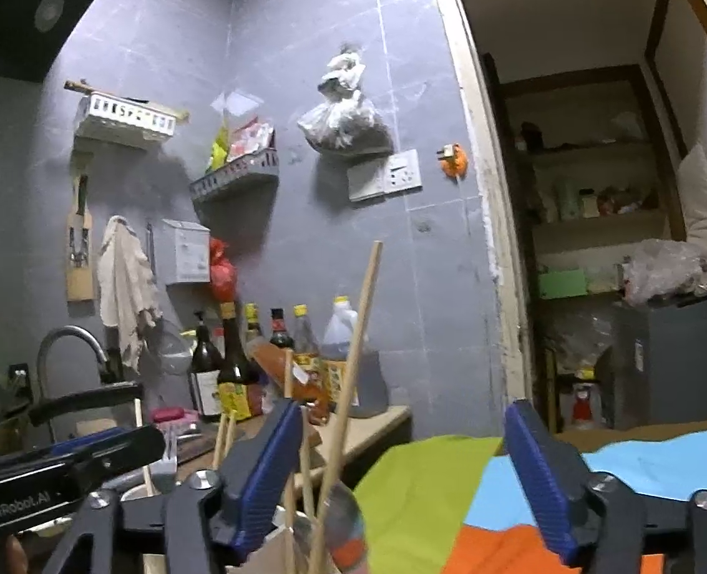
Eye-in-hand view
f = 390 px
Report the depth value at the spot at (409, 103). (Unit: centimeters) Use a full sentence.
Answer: Judging by eye, the spot at (409, 103) is 79.2 centimeters from the camera.
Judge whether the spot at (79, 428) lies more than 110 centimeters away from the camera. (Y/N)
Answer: N.
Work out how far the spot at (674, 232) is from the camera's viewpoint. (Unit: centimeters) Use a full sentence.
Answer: From the viewpoint of this photo, the spot at (674, 232) is 135.9 centimeters away.
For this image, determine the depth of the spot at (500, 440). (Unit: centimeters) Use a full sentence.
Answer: In this image, the depth of the spot at (500, 440) is roughly 48.8 centimeters.
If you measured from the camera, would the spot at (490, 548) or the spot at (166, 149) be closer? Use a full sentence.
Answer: Of the spot at (490, 548) and the spot at (166, 149), the camera is closer to the spot at (490, 548).
